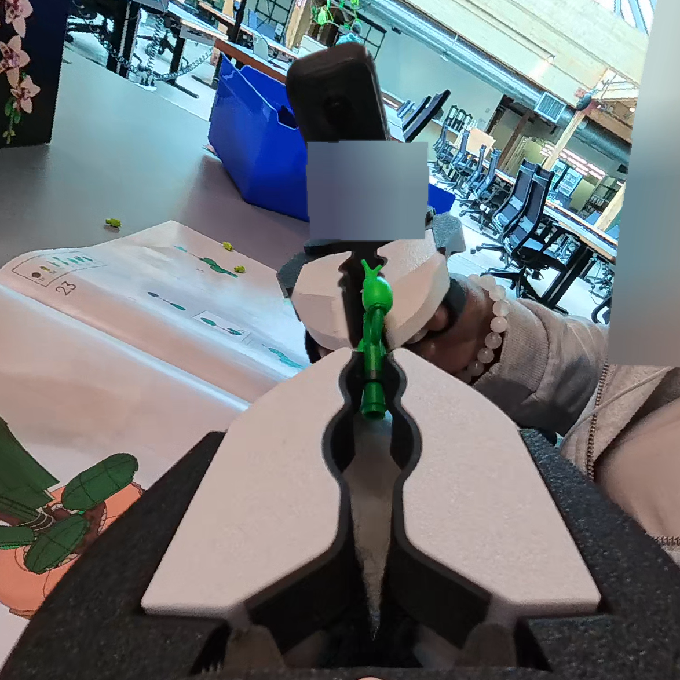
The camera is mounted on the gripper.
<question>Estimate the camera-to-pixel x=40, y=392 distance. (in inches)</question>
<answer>The z-distance from the camera to pixel x=40, y=392 is 7.6 in.</answer>
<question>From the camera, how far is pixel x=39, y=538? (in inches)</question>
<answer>The distance between the lens and pixel x=39, y=538 is 5.8 in.</answer>
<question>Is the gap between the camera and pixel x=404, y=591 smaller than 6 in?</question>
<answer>Yes.</answer>
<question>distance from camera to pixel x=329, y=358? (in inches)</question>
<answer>Pixel x=329, y=358 has a depth from the camera of 4.7 in.</answer>
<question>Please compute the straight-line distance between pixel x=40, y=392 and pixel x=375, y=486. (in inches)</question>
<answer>The estimated distance from pixel x=375, y=486 to pixel x=40, y=392 is 6.0 in.</answer>
